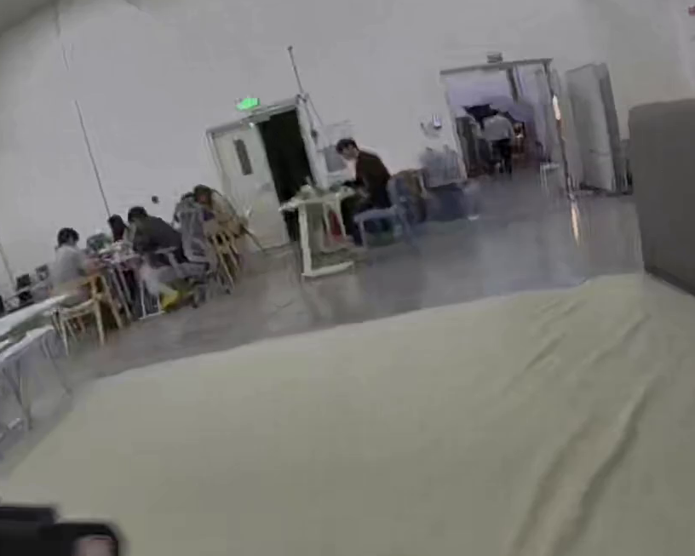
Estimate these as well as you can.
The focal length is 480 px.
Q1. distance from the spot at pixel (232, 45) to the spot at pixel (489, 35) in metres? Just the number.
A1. 3.73

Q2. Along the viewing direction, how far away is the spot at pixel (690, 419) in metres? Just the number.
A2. 0.63

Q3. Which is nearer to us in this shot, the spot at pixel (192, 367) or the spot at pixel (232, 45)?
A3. spot at pixel (192, 367)

